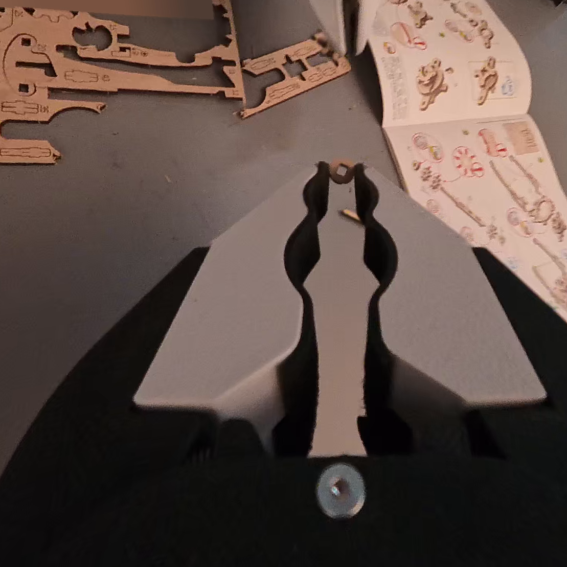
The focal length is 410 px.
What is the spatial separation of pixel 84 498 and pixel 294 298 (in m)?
0.042

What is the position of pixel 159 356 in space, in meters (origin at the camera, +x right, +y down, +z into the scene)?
(-0.020, 0.011, 0.079)

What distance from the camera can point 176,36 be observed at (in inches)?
8.22

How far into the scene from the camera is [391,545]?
0.051 metres

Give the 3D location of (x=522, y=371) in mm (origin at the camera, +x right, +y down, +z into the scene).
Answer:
(40, 14, 67)

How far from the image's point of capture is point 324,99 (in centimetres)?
23.0

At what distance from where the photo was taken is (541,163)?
273 millimetres

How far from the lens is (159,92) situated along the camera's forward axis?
0.662 feet

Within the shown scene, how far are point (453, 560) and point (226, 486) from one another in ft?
0.089

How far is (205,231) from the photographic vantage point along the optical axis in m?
0.200

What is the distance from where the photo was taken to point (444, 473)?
0.055m

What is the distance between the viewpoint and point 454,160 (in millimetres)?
248

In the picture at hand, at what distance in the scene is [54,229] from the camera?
0.183 m

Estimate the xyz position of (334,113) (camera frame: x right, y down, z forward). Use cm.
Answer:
(3.0, -10.3, 23.0)
